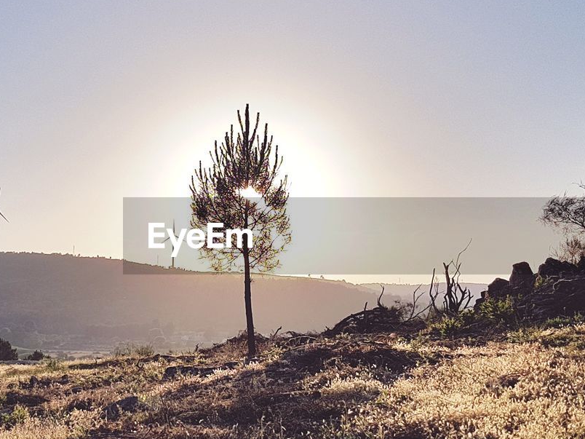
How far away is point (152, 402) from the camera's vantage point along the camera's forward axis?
13154mm

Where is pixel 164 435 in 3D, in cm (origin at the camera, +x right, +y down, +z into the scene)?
(-208, 352, 925)

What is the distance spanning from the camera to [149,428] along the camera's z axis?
10.1 metres

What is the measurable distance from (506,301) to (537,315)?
1975mm

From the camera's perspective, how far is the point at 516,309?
863 inches

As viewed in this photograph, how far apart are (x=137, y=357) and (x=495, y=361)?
25.1 metres

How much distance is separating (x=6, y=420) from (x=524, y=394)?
12246mm

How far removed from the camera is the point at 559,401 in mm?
8516

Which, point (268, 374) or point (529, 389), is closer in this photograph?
point (529, 389)

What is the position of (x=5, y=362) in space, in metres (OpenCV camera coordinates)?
(-22.26, 11.07, 43.63)

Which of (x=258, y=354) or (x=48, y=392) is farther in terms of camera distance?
(x=258, y=354)

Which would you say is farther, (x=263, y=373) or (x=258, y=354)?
(x=258, y=354)

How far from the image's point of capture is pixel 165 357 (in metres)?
30.2

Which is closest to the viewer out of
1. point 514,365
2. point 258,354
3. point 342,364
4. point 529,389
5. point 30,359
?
point 529,389

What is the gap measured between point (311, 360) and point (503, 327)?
7575mm

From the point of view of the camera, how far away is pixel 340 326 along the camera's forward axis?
2666 cm

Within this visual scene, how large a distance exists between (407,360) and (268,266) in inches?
484

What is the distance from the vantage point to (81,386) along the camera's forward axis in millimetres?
21073

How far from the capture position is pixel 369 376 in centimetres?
1278

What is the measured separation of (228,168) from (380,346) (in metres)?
11.6

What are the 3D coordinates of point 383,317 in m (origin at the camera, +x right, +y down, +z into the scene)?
(4.21, 4.60, 27.19)

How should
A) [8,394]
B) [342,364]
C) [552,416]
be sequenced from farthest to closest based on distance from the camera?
[8,394] > [342,364] > [552,416]

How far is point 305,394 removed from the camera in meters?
11.6
